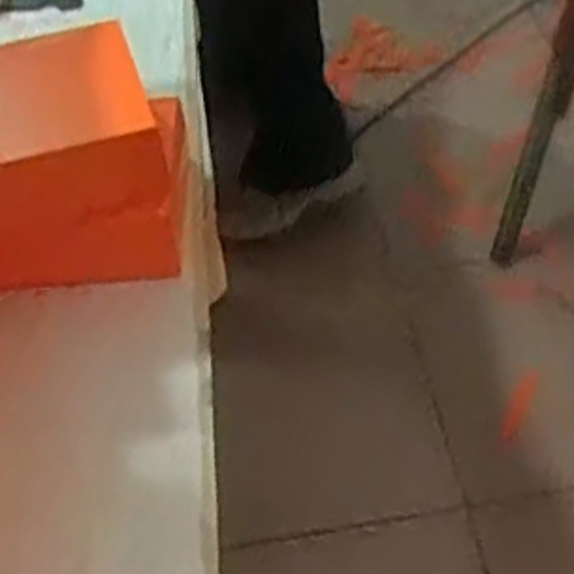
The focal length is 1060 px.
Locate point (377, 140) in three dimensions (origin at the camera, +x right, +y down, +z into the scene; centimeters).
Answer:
(13.0, -21.1, 152.3)

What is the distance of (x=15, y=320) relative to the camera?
596 mm

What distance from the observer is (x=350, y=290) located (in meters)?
1.38

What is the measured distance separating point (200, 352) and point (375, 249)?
0.89m

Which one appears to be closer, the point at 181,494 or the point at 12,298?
the point at 181,494

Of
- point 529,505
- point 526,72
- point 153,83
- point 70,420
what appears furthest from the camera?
point 526,72

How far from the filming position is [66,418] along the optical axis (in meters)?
0.56

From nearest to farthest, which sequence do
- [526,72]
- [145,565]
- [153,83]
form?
[145,565] → [153,83] → [526,72]

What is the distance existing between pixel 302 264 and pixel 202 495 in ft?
2.92

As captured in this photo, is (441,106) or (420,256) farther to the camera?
(441,106)

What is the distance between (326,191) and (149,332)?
0.88 meters

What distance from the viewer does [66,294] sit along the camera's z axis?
608mm

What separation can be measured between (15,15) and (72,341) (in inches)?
12.62

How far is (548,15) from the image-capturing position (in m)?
1.58

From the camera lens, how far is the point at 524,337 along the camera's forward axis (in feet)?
4.31

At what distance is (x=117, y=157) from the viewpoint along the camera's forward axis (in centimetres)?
55.3

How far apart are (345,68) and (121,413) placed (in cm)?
112.9

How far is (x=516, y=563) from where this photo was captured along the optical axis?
3.783ft

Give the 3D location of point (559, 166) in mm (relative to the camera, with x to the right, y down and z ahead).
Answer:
(358, -158, 1385)

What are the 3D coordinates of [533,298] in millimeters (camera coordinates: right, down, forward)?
(340, 16, 1458)

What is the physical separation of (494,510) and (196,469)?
744 mm

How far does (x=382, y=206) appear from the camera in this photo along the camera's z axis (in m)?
1.47
